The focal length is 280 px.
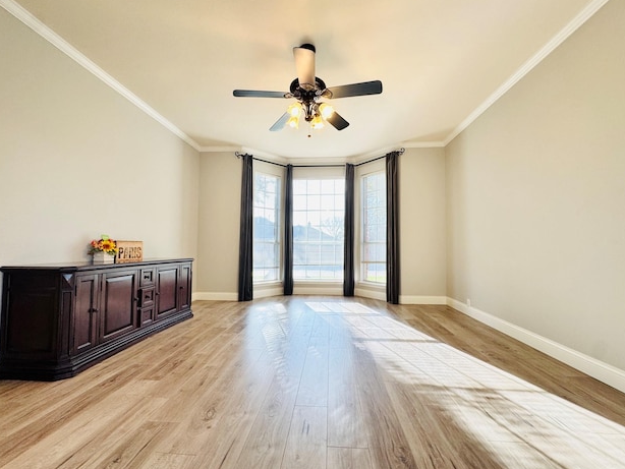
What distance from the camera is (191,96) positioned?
3.56m

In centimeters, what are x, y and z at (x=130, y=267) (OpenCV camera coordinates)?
(-186, 33, 291)

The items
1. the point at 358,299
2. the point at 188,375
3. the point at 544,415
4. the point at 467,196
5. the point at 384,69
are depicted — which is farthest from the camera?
the point at 358,299

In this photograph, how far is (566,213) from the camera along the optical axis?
7.93ft

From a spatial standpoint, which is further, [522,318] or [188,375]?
[522,318]

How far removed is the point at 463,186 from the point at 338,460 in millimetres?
4142

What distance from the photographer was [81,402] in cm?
180

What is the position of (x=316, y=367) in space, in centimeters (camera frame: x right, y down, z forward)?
(3, 110, 233)

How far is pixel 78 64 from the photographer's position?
282 cm

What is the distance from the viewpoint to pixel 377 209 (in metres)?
5.58

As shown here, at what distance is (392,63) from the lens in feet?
9.31

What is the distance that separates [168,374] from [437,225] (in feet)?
15.0

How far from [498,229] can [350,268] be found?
2.85m

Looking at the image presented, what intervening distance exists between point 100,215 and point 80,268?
1072mm

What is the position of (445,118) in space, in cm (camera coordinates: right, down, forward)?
(192, -167, 410)

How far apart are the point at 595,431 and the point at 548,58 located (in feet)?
9.74

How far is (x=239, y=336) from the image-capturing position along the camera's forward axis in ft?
10.4

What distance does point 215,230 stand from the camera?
5409 mm

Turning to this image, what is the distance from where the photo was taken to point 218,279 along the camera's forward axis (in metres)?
5.33

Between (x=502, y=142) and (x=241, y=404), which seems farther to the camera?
(x=502, y=142)

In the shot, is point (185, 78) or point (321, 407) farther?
point (185, 78)

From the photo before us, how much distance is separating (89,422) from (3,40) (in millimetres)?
2832

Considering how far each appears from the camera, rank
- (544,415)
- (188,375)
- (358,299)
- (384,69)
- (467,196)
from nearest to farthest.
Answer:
(544,415), (188,375), (384,69), (467,196), (358,299)
